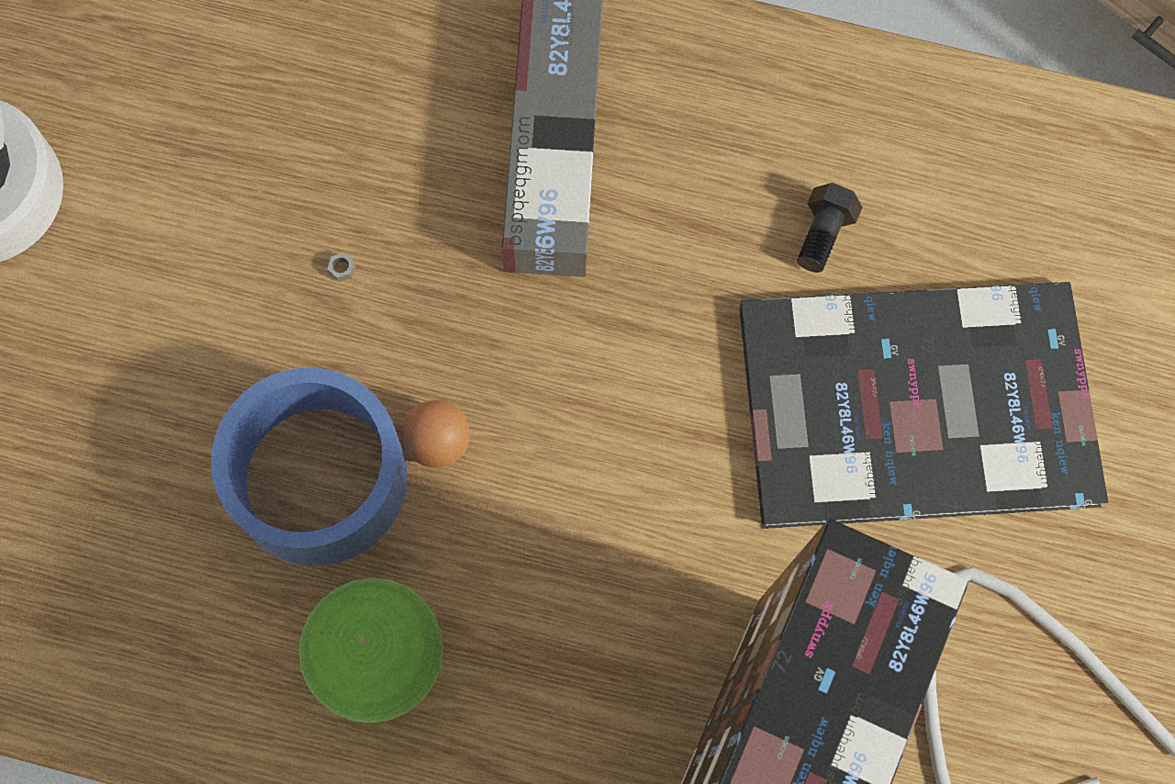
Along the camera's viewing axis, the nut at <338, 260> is 0.81 m out.
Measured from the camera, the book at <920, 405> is 0.78 m away.
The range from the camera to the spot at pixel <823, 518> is 0.77 m.
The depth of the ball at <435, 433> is 0.75 m.
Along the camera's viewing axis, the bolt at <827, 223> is 0.80 m out.
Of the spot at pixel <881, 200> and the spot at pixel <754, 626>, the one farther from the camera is the spot at pixel <881, 200>.
